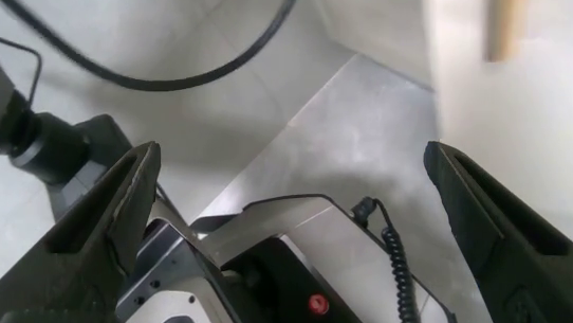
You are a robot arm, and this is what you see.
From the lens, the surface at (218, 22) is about 67.2 centimeters away.
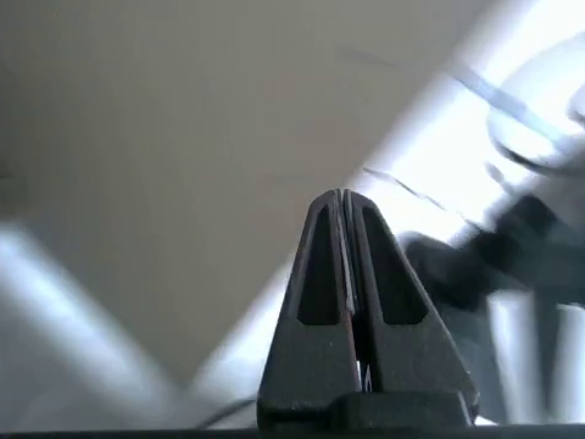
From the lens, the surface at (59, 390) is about 64.1 centimeters away.
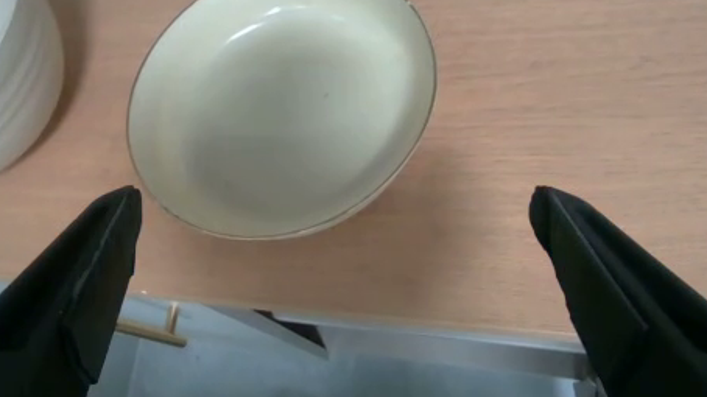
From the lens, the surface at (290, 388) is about 96.3 centimeters away.
